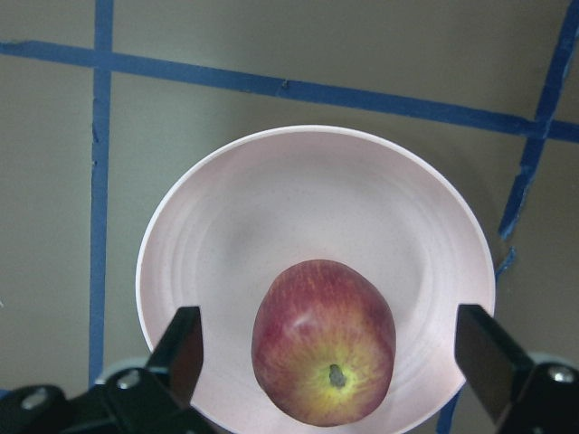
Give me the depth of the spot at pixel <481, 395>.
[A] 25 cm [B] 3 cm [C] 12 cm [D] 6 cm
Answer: [C] 12 cm
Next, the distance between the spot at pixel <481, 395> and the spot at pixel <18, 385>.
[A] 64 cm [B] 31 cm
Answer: [B] 31 cm
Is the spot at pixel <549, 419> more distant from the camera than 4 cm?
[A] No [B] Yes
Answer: [B] Yes
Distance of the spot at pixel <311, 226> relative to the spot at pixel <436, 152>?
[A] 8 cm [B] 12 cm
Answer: [A] 8 cm
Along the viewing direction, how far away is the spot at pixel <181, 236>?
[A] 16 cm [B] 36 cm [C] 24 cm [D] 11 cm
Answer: [C] 24 cm
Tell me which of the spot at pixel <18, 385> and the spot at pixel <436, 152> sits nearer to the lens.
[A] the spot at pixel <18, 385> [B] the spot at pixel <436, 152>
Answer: [B] the spot at pixel <436, 152>
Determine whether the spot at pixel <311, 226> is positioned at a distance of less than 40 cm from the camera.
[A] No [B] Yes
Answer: [B] Yes
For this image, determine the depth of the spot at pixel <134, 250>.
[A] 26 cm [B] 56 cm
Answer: [A] 26 cm
